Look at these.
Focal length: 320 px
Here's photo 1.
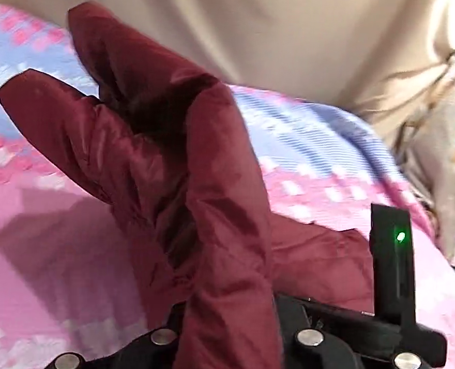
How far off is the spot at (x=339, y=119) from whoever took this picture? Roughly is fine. 79 centimetres
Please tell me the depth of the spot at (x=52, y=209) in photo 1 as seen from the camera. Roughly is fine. 33 centimetres
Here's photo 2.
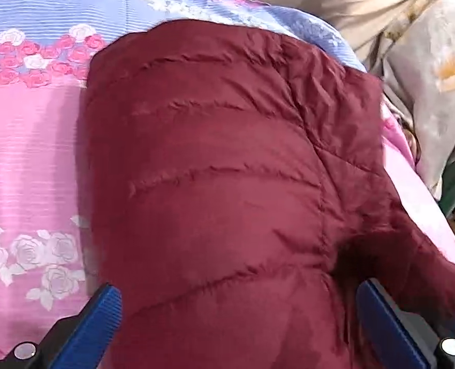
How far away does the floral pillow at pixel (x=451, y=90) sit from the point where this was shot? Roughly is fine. 58 centimetres
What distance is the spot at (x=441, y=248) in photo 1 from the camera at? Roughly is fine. 70 centimetres
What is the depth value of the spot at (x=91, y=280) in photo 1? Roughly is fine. 28 centimetres
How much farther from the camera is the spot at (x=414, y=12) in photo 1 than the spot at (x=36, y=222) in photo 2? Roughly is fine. 45 centimetres
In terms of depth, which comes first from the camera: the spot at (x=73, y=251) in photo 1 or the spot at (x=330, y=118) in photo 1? The spot at (x=73, y=251) in photo 1
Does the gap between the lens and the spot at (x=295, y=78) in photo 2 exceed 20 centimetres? Yes
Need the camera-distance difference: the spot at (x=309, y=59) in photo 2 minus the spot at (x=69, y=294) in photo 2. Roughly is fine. 7 centimetres
